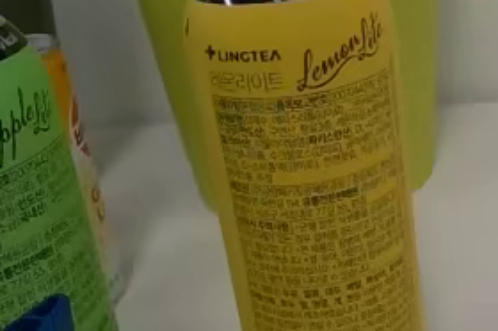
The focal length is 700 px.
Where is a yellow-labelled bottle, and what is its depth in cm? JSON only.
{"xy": [292, 57], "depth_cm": 18.2}
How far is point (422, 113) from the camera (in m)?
0.417
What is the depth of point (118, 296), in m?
0.348
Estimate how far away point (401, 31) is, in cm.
37.6
